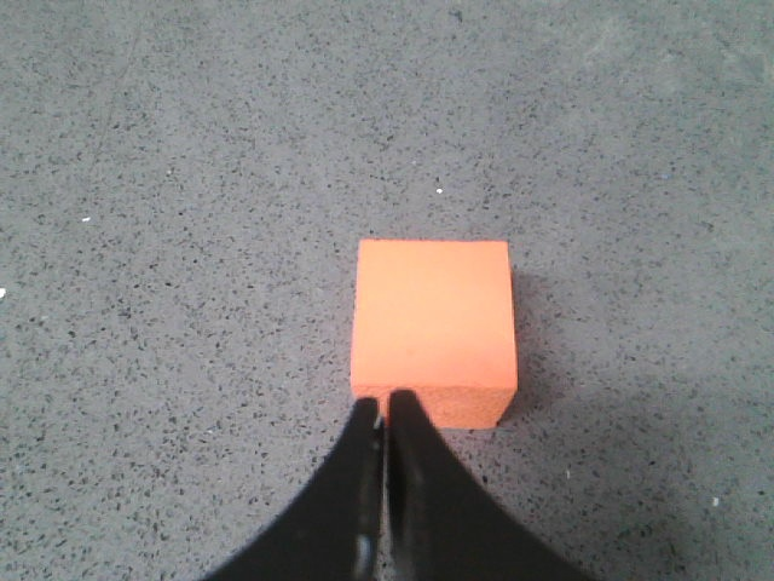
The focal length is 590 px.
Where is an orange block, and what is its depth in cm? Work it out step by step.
Position in the image: (433, 333)
Edges: (354, 333), (514, 335)
Apparent size = sqrt((514 - 354)^2 + (335 - 333)^2) = 160 px
Physical size ≈ 6.0 cm
Distance from the camera = focal length * physical size / apparent size = 590 * 6.0 / 160 = 22.1 cm
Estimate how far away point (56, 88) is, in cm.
36.9
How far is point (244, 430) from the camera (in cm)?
26.9
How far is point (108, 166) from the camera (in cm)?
34.0
